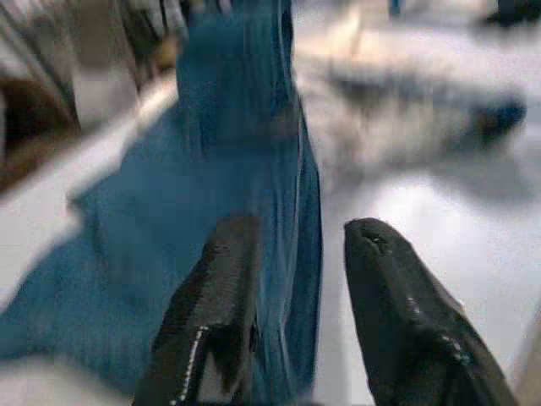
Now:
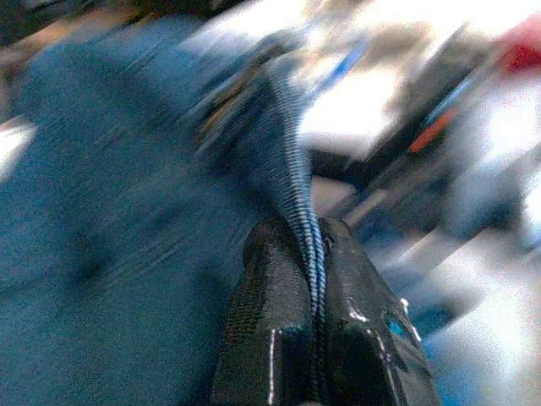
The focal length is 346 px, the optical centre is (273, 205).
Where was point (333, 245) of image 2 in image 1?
on the gripper
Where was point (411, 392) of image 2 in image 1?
on the gripper
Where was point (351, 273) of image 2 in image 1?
on the gripper
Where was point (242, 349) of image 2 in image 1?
on the gripper
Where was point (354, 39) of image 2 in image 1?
out of view
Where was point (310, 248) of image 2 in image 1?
moved
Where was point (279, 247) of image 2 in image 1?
on the gripper
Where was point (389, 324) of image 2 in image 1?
on the gripper
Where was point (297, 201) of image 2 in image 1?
moved
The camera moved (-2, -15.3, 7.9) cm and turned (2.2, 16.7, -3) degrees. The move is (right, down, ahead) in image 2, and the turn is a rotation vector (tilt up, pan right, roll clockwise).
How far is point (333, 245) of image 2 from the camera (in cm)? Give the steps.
In image 1: it moves with the camera, so can't triangulate
Depth ≈ 7.3 cm
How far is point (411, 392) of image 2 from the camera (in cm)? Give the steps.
In image 1: it moves with the camera, so can't triangulate
Depth ≈ 5.4 cm
